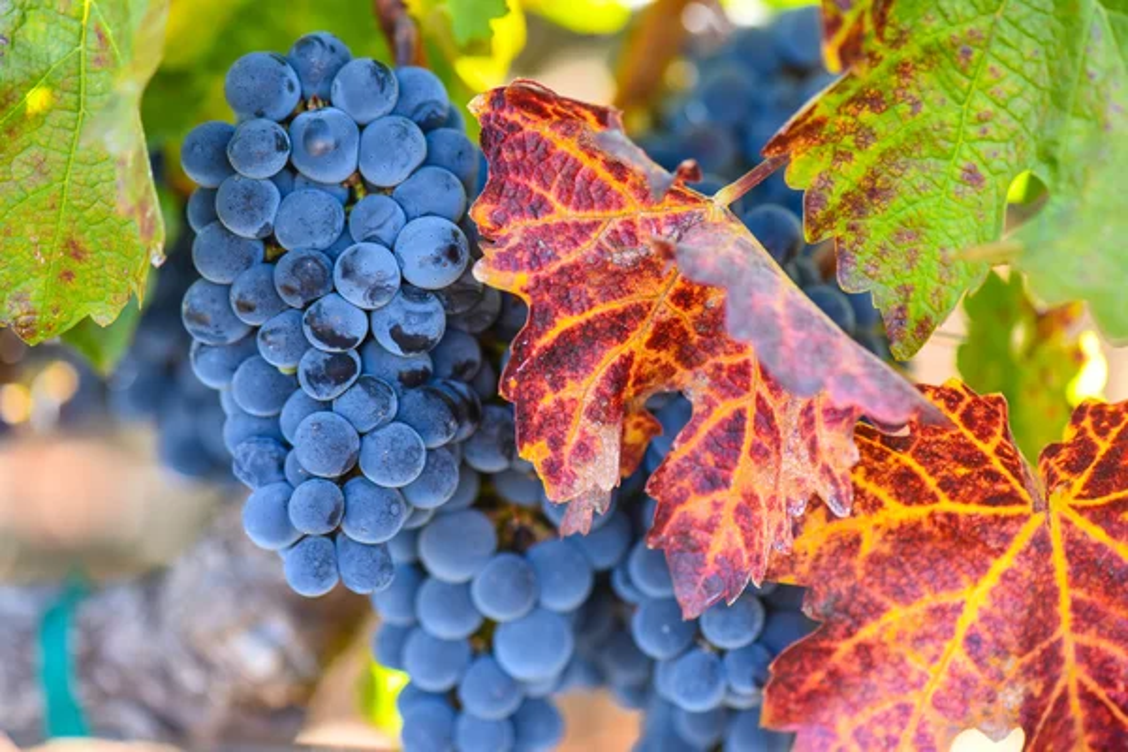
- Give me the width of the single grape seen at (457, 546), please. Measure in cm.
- ~1.4 cm.
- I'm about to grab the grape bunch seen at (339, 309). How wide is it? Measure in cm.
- ~5.9 cm.
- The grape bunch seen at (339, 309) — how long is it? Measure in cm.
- ~10.7 cm.
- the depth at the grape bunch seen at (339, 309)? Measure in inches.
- ~11.8 in.
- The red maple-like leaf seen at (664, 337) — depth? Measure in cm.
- ~30.6 cm.
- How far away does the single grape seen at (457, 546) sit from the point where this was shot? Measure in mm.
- ~337 mm.
